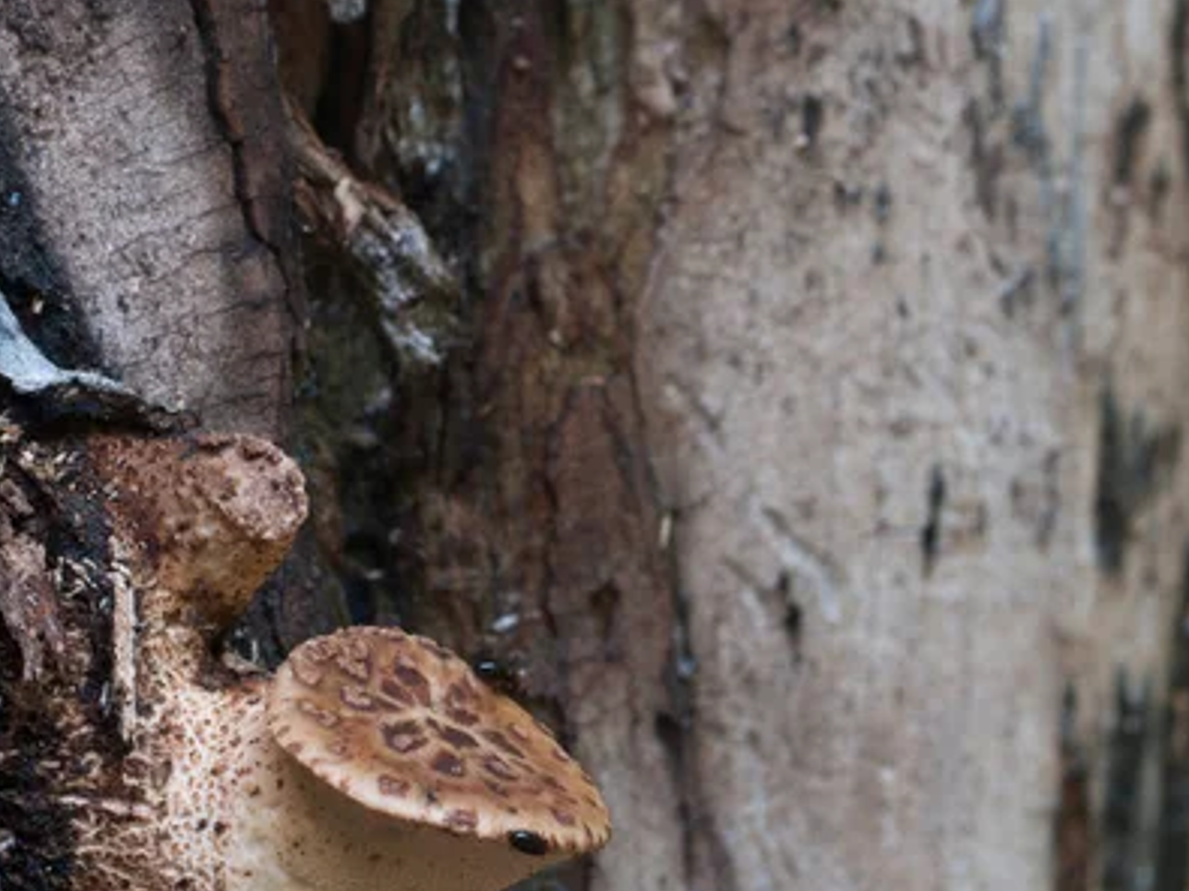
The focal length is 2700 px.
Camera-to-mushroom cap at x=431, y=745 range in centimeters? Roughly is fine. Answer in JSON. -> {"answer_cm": 35}
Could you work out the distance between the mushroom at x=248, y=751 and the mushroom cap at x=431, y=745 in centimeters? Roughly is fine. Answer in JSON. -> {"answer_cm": 3}
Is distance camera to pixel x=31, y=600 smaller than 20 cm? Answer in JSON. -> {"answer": false}
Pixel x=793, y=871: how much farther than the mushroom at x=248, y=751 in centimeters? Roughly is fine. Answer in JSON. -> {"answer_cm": 12}
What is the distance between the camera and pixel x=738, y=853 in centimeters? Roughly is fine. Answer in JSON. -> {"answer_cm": 48}
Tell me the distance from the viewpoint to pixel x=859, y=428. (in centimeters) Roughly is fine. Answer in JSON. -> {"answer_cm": 48}
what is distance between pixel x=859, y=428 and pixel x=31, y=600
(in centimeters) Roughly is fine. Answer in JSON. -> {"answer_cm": 17}
